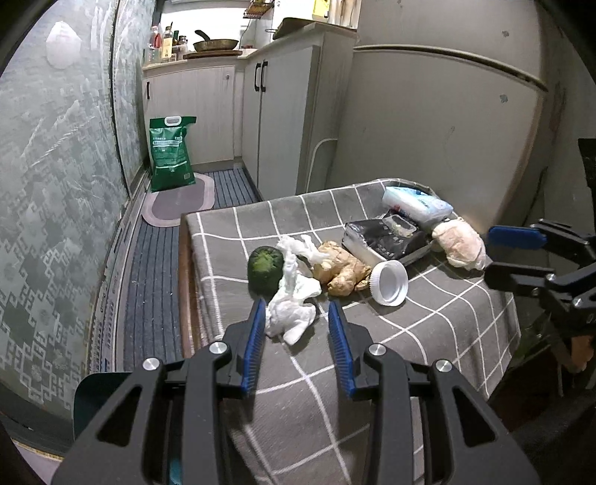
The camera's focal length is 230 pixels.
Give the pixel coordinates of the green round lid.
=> no green round lid in view
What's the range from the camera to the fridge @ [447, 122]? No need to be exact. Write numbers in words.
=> nine inches
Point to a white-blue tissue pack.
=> [415, 205]
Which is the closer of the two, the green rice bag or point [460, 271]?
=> point [460, 271]
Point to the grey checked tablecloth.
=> [428, 321]
